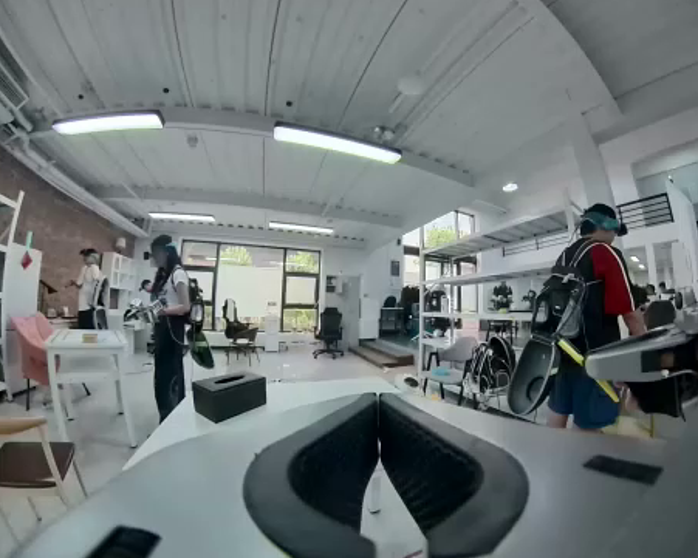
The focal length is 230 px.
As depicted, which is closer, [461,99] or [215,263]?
[461,99]

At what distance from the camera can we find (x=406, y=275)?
6365 mm

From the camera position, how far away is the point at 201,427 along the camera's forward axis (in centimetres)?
53.8

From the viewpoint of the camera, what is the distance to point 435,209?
374.6 centimetres

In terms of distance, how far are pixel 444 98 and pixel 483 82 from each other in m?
0.363

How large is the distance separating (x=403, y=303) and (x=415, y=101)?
16.781 ft

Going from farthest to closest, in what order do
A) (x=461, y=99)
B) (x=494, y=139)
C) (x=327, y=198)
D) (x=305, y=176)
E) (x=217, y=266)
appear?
(x=217, y=266), (x=327, y=198), (x=305, y=176), (x=494, y=139), (x=461, y=99)

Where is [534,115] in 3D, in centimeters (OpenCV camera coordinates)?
(172.1, -160.0, 154.3)

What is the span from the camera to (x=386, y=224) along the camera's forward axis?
14.893ft

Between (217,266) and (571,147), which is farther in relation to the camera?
(217,266)

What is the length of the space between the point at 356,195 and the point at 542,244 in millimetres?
6794

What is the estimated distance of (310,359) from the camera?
4575 millimetres

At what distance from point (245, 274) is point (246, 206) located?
2.156 meters

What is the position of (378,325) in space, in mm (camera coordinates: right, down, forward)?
(755, 1220, 5983)

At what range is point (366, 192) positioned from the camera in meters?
3.649

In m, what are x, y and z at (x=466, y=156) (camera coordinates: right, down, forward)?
(1.405, -1.516, 2.442)

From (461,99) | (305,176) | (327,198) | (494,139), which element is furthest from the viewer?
(327,198)

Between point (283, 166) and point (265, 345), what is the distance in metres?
3.813

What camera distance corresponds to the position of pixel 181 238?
198.33 inches

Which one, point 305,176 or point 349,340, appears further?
point 349,340

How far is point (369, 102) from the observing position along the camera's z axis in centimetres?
183.4

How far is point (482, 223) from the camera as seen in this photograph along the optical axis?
6.866 meters

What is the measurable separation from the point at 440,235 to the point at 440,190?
134.33 inches
